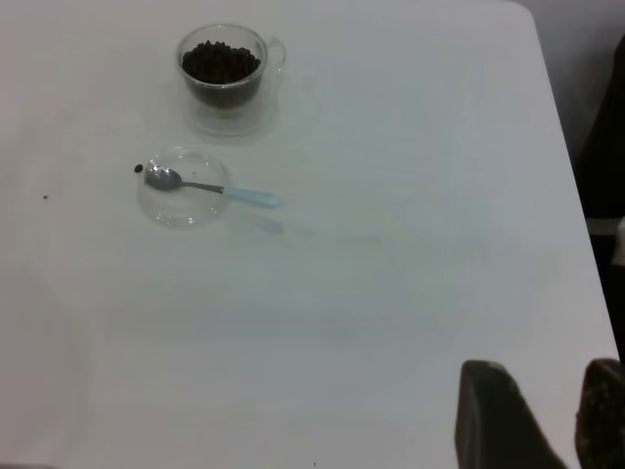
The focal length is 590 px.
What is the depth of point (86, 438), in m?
0.446
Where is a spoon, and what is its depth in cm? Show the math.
Position in the image: (161, 178)
Edge pixels: (145, 174), (276, 207)
Apparent size = √((276 - 145)² + (207 - 174)²) = 135 px
Actual size ≈ 12.7 cm
Distance from the camera = focal length · actual size / apparent size = 590 · 12.7 / 135 = 55.5 cm
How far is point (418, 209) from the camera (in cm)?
56.8
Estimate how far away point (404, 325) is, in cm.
50.3
